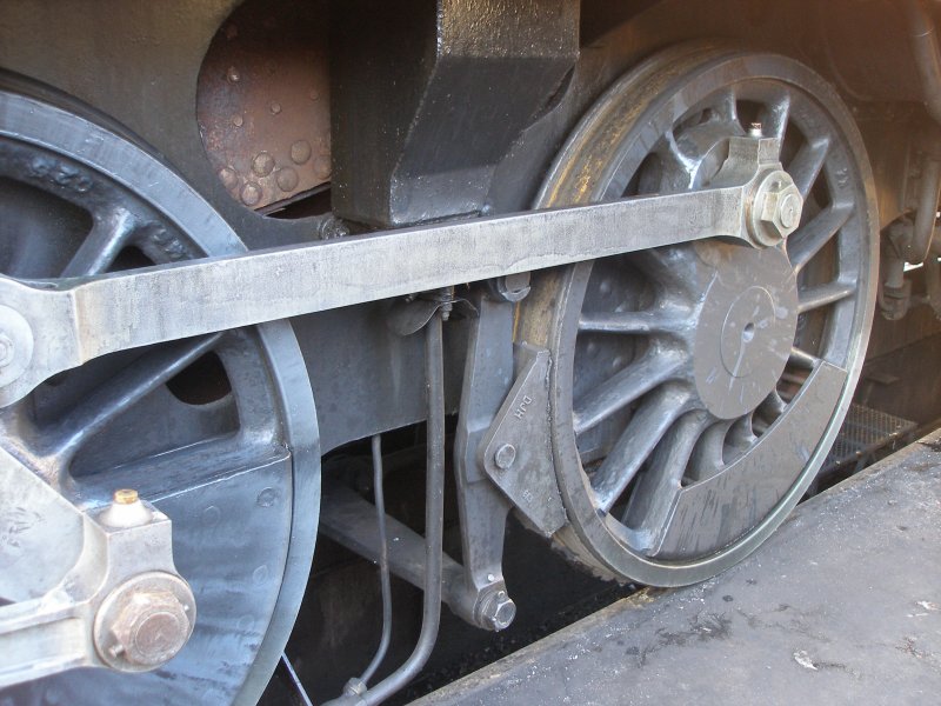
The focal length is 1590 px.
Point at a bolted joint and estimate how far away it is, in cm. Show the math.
Pixel: (145, 621)
Edges: (101, 659), (187, 584)
Size in the image = √((187 - 101)² + (659 - 584)²) = 114 px
Physical size ≈ 20.8 cm
Distance from the camera = focal length · physical size / size in the image = 1590 · 20.8 / 114 = 290.1 cm
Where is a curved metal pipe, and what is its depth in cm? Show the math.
Pixel: (381, 564)
Edges: (372, 677), (379, 434)
Size in the image = √((379 - 372)² + (677 - 434)²) = 243 px
Physical size ≈ 57.5 cm
Distance from the camera = focal length · physical size / size in the image = 1590 · 57.5 / 243 = 376.2 cm
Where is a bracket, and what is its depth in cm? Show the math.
Pixel: (526, 445)
Edges: (521, 344), (545, 534)
Size in the image = √((545 - 521)² + (534 - 344)²) = 192 px
Physical size ≈ 46.0 cm
Distance from the camera = focal length · physical size / size in the image = 1590 · 46.0 / 192 = 380.9 cm
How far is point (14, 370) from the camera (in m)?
2.789
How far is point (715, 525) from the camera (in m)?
4.457
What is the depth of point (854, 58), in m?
4.582
